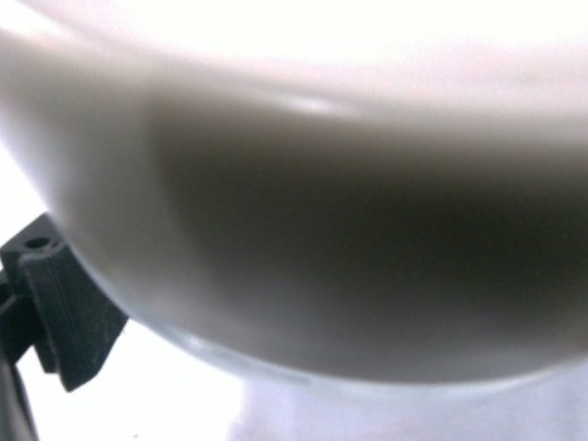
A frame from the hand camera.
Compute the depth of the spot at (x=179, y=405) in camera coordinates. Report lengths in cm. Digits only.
16.3

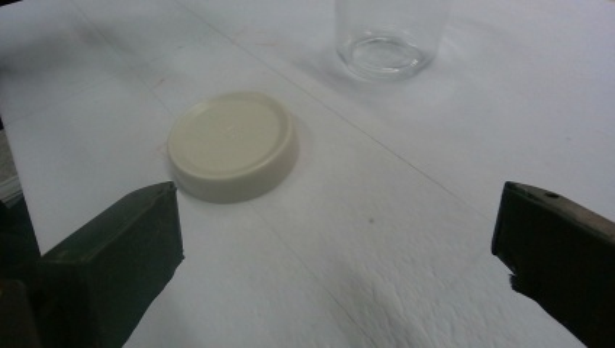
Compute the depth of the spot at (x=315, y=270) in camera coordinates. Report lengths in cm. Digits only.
16.5

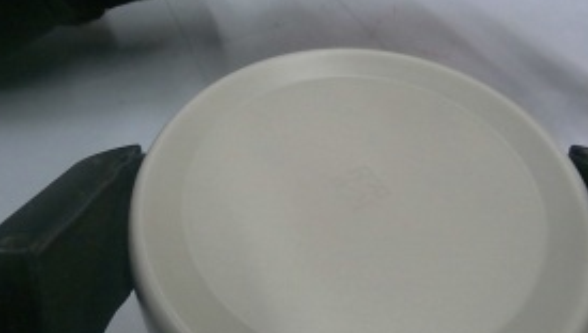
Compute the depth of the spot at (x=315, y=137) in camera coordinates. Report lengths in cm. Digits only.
8.4

